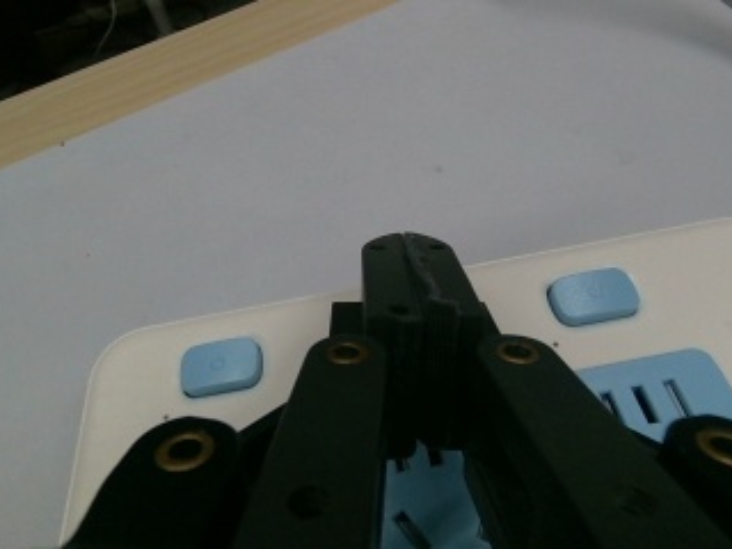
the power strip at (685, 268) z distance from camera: 11.1 centimetres
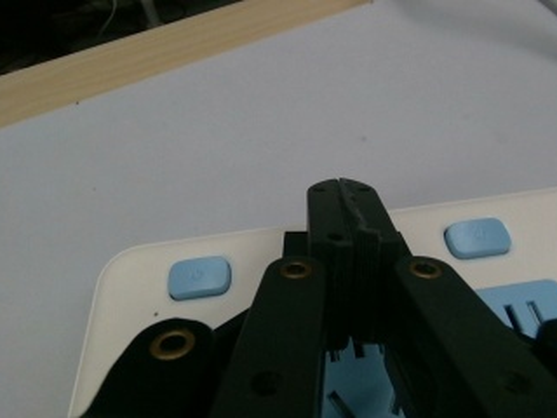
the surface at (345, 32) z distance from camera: 23.6 centimetres
